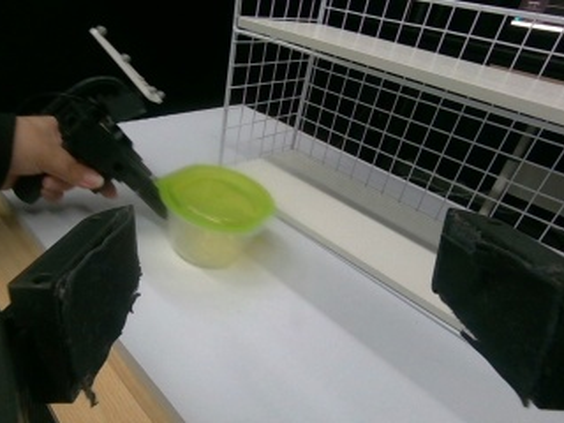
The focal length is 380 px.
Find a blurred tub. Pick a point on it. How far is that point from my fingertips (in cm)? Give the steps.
Where the fingertips would meet: pixel (278, 233), depth ≈ 11.2 cm
Blurred tub: pixel (215, 215), depth ≈ 33.9 cm
Ahead = object depth - fingertip depth = 33.9 - 11.2 = 22.7 cm
Right of the fingertips ≈ -3.7 cm
Down from the fingertips ≈ -0.2 cm
Distance = sqrt(ahead^2 + right^2 + down^2) = sqrt(22.7^2 + (-3.7)^2 + (-0.2)^2) = 23.0 cm
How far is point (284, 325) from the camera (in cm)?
31.8
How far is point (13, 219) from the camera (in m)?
0.410
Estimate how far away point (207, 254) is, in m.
0.349
